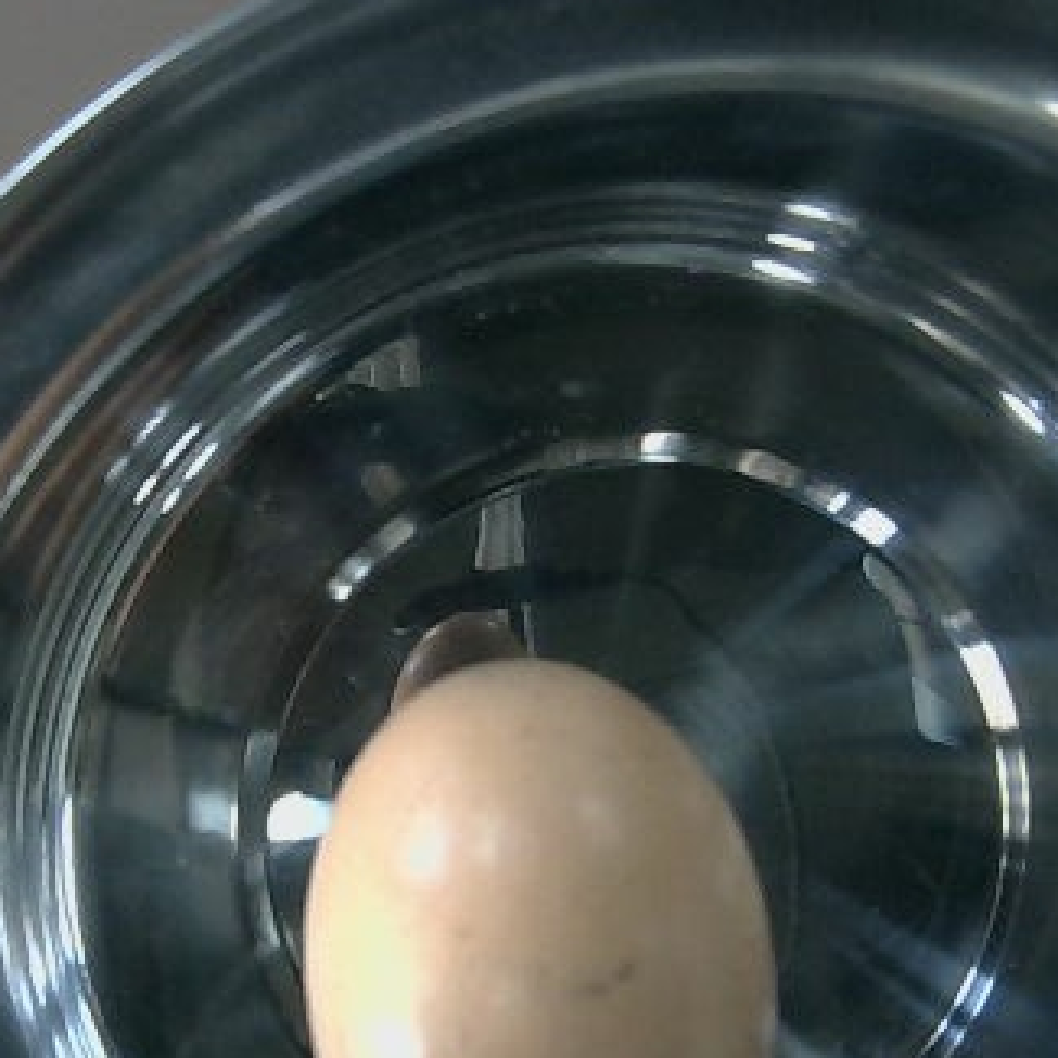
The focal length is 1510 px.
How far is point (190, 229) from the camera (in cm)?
16.9
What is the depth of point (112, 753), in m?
0.23
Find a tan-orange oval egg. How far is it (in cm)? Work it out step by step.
Pixel: (535, 942)
Edge pixels: (307, 981), (773, 981)
Size in the image = 773 − 307 = 466 px
Real size ≈ 4.3 cm
Distance = focal length × real size ÷ size in the image = 1510 × 4.3 ÷ 466 = 13.9 cm
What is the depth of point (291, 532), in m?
0.24
